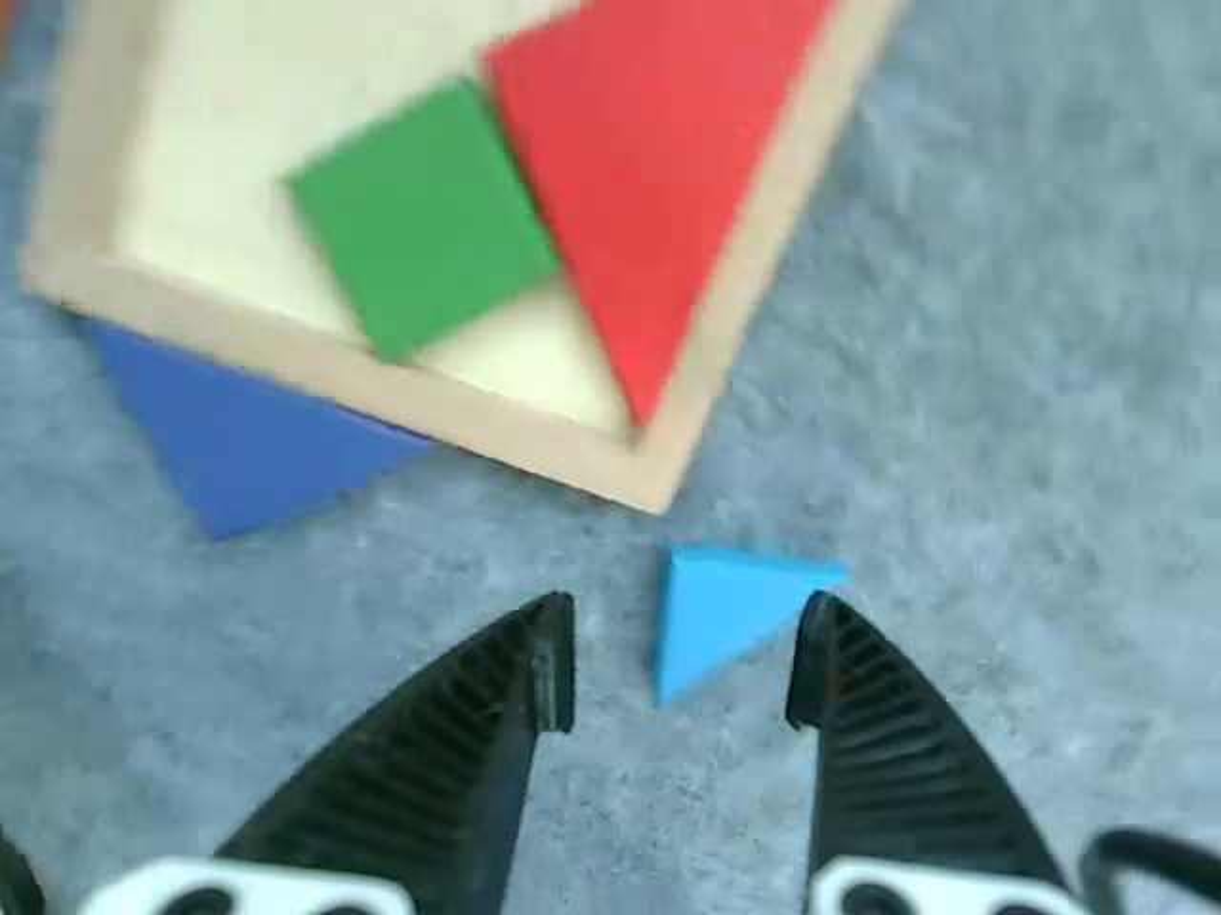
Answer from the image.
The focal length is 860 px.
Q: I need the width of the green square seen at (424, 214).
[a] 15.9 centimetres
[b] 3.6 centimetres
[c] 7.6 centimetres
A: b
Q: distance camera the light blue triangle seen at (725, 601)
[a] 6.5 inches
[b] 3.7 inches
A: a
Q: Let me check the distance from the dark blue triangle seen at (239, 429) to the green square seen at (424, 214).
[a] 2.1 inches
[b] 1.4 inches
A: a
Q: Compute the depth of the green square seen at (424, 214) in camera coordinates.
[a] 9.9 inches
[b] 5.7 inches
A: b
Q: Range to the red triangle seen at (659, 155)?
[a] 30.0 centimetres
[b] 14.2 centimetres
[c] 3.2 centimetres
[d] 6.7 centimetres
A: b
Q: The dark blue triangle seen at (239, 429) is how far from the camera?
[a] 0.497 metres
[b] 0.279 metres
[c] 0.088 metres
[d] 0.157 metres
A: d
